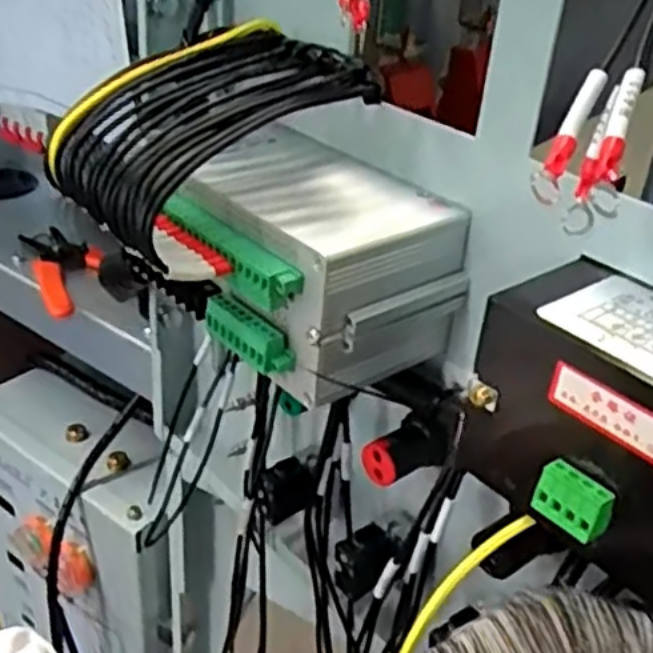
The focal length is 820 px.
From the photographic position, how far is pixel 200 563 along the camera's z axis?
60.8 cm

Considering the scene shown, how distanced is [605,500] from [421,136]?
16.7 cm

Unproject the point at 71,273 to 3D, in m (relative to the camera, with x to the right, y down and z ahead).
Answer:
(-0.221, -0.046, 0.706)

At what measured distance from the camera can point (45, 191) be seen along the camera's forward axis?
0.83 metres

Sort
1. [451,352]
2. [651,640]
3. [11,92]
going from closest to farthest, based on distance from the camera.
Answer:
[651,640] < [451,352] < [11,92]

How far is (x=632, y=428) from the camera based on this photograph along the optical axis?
0.786 feet

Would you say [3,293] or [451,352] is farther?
[3,293]

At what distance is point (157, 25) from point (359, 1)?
0.721 feet

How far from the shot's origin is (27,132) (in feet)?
2.41

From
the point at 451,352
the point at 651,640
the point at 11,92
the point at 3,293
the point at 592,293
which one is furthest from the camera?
the point at 3,293

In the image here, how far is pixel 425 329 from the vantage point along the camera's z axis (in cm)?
34.0

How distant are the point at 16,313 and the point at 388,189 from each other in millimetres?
536

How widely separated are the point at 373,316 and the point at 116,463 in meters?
0.49

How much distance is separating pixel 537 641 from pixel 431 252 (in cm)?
14.6

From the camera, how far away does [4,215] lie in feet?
2.60

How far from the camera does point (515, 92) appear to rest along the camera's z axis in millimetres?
307

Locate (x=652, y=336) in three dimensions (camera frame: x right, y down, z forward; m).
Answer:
(0.100, 0.003, 0.253)

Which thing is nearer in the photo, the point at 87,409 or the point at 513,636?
the point at 513,636

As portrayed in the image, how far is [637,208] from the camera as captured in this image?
0.27 metres

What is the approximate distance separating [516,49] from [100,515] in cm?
55.8

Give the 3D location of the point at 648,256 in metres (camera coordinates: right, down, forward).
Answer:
(0.107, -0.023, 0.276)

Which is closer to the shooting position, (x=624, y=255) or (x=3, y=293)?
(x=624, y=255)

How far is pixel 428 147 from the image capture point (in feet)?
1.11
